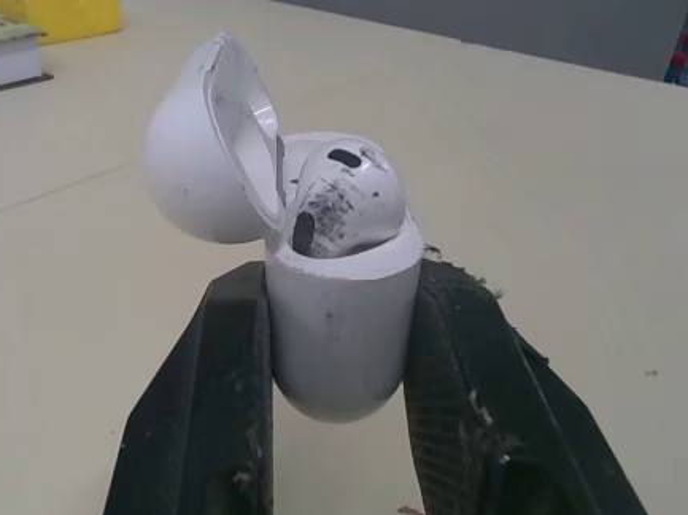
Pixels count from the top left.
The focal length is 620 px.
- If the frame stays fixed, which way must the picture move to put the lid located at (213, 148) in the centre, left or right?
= right
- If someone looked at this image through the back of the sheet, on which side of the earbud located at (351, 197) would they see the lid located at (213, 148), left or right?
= right
